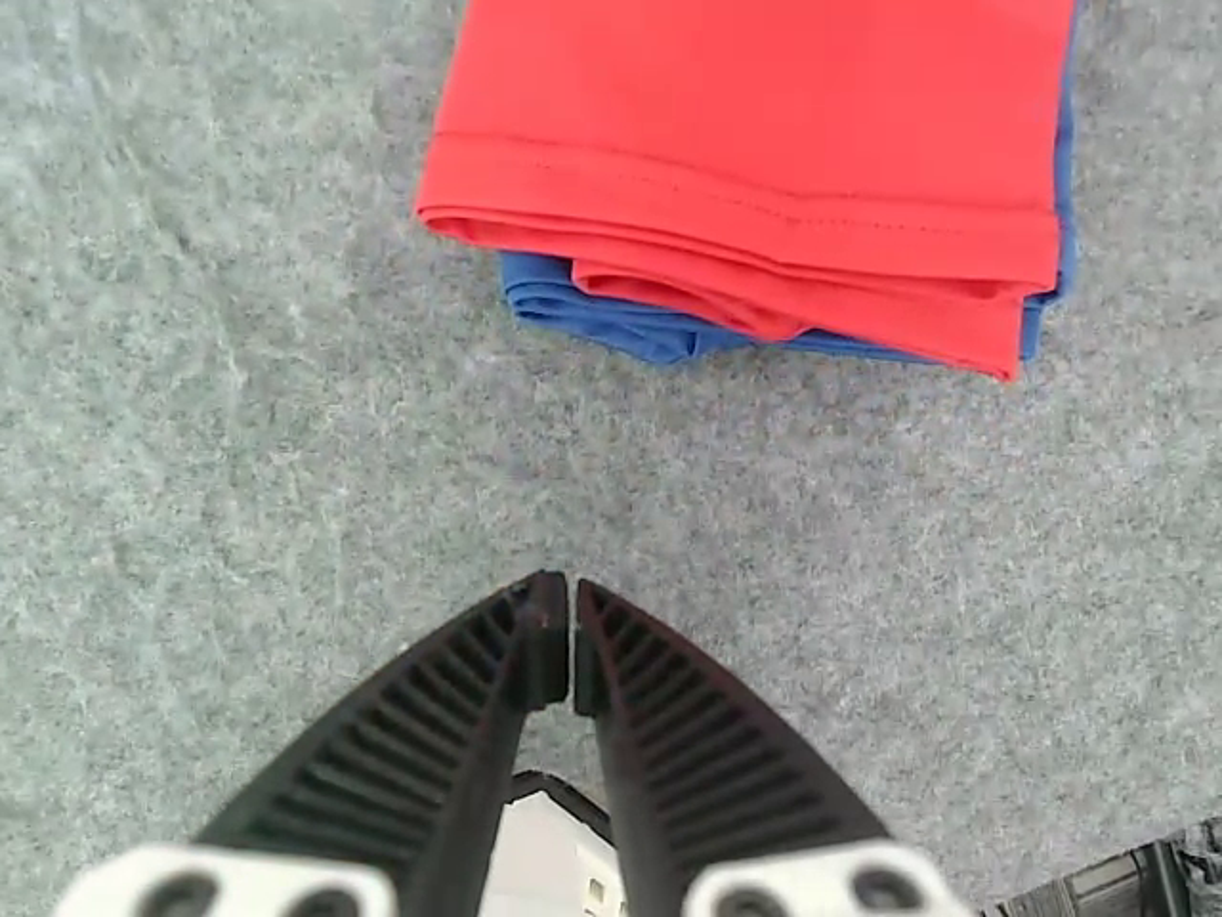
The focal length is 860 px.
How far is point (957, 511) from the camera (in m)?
0.25
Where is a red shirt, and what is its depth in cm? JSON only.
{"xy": [764, 115], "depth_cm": 18.5}
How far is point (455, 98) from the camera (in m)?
0.20
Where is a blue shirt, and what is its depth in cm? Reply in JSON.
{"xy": [631, 331], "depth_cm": 23.0}
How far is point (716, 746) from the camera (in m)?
0.10
